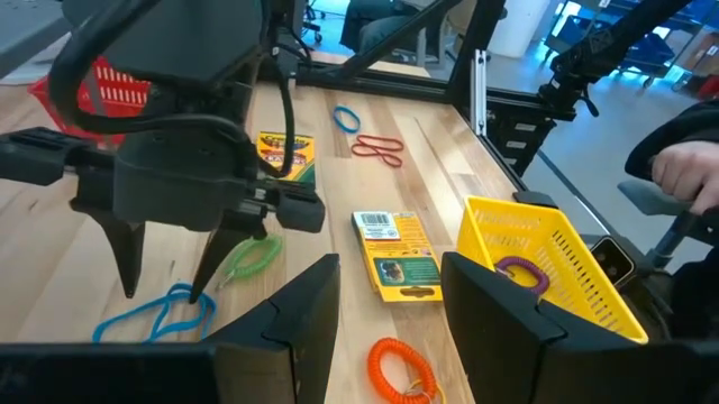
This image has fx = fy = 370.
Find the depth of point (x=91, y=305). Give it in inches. 10.2 in
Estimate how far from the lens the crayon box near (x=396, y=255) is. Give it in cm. 34.7 cm
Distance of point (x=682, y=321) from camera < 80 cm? Yep
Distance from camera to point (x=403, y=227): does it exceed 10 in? Yep
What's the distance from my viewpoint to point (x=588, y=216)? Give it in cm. 215.9 cm
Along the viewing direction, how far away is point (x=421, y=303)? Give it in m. 0.324 m
